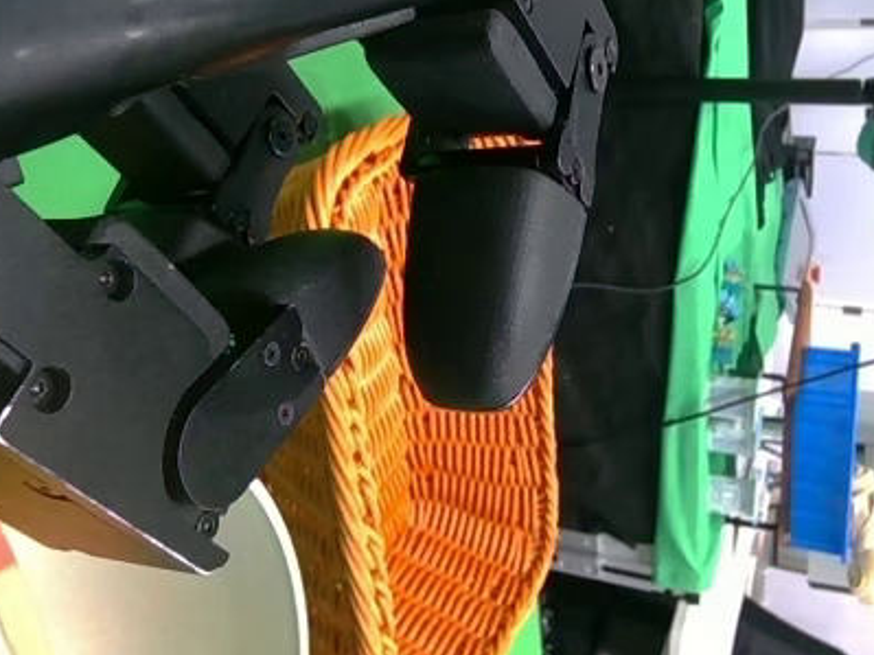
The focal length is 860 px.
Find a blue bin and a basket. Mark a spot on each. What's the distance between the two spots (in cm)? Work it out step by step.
Blue bin: pixel (829, 404), depth ≈ 107.5 cm
Basket: pixel (419, 509), depth ≈ 50.7 cm
Offset in the image plane ≈ 47.1 cm
Depth offset = 107.5 - 50.7 = 56.8 cm
Total distance = sqrt(offset in the image plane^2 + depth offset^2) = sqrt(47.1^2 + 56.8^2) = 73.8 cm
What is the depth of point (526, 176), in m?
0.11
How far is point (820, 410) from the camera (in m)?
1.08
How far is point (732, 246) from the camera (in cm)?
109.4
